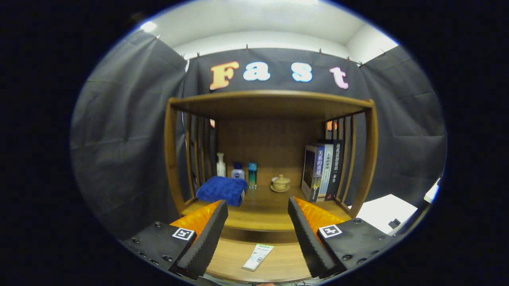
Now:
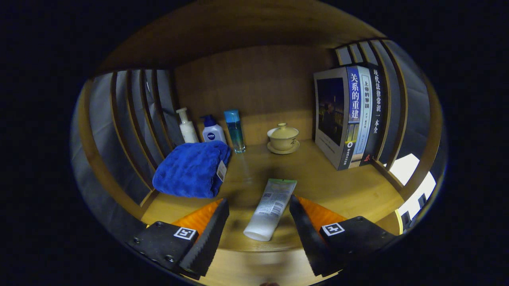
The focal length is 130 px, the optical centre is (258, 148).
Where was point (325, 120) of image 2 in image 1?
[306, 175]
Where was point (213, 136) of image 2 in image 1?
[238, 175]
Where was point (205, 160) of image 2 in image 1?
[235, 187]
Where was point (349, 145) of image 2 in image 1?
[315, 188]
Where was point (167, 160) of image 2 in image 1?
[208, 183]
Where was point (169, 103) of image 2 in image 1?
[213, 146]
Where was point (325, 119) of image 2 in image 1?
[306, 174]
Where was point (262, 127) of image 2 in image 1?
[269, 176]
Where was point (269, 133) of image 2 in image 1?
[272, 179]
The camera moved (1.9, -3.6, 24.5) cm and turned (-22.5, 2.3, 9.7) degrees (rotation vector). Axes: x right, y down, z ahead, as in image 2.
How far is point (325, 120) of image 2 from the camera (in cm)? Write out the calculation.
Same point in image 1: (306, 175)
Lens distortion: too large to triangulate
Depth ≈ 29.1 cm
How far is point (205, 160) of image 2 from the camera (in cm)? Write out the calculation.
Same point in image 1: (235, 187)
Lens distortion: too large to triangulate
Depth ≈ 26.1 cm
